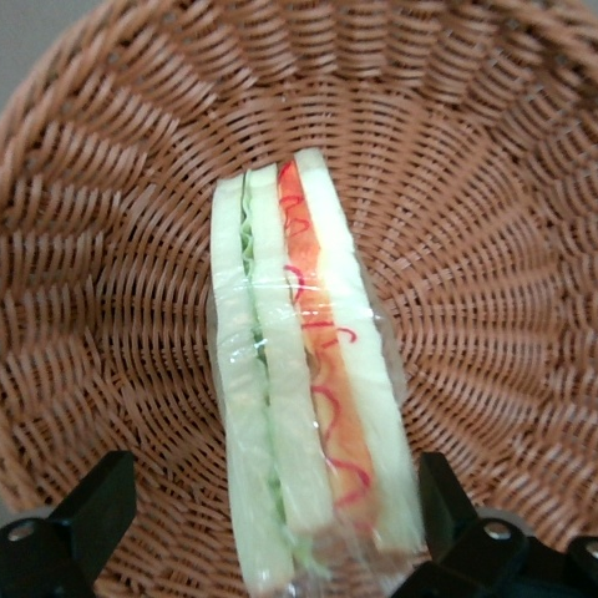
vertical offset, wrist-cam image, gripper line to the sandwich at column 294, row 388
Measure in mm. Just the number. Use signs: + is down. -> -33
The gripper needs to line up with the sandwich at column 294, row 388; what side-to-side move does that take (mm)? Just the number. Positive means left. -> -6
